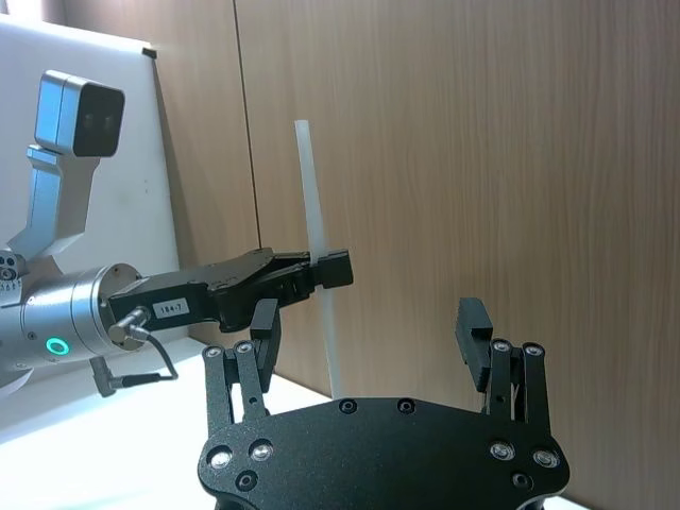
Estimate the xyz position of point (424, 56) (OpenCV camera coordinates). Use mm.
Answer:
(91, -219, 459)

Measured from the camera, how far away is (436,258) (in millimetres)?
487

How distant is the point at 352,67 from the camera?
1.752 feet

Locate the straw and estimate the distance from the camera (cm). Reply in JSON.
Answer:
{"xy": [316, 244], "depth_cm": 25.5}

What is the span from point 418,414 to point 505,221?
0.347 metres

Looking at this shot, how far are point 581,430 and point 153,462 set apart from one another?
0.525 metres

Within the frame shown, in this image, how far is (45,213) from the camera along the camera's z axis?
234 mm

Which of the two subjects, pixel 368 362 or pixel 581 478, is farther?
pixel 368 362

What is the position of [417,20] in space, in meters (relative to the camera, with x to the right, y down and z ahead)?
(0.083, -0.260, 0.459)

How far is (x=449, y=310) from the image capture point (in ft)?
1.585

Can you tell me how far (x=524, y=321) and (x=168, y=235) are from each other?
85.0 cm

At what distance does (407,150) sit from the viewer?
19.45 inches

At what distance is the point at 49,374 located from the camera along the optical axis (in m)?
0.869

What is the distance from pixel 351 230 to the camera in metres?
0.580

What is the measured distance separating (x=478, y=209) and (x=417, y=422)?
36.2 cm

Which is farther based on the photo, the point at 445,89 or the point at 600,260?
the point at 445,89

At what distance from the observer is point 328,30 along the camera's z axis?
55.3cm

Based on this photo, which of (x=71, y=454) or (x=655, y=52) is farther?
(x=71, y=454)
